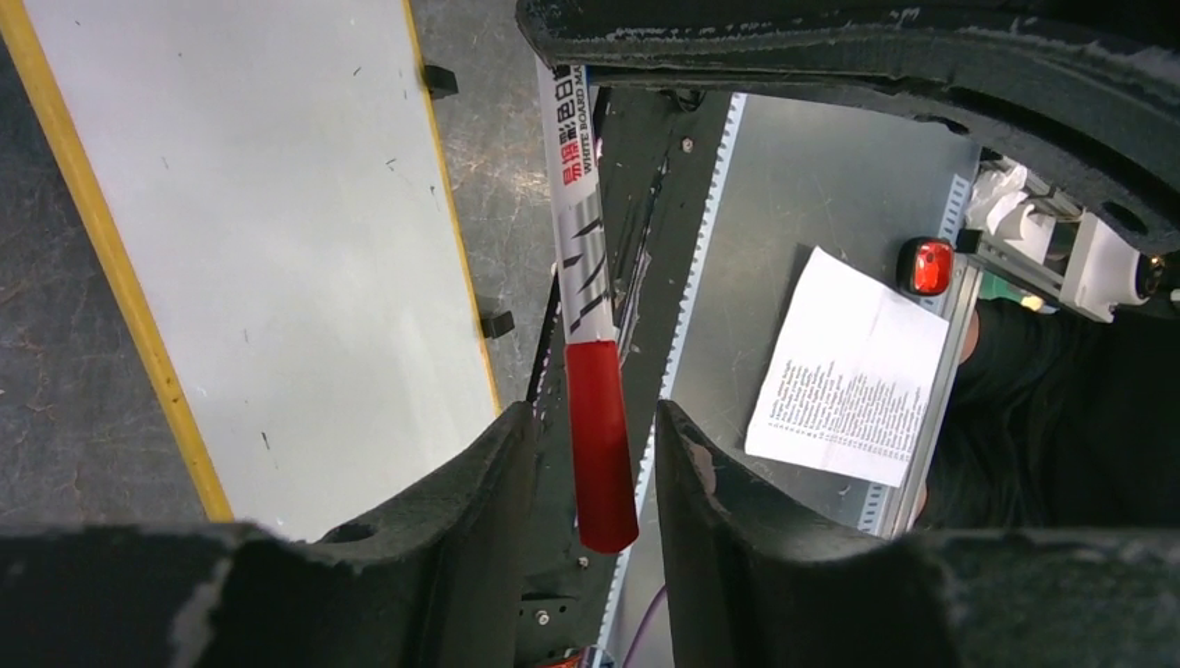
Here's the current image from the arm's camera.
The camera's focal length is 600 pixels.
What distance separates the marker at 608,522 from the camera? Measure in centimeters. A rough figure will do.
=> 12 cm
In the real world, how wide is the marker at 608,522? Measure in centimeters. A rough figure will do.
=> 1 cm
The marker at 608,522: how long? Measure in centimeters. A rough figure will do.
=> 10 cm
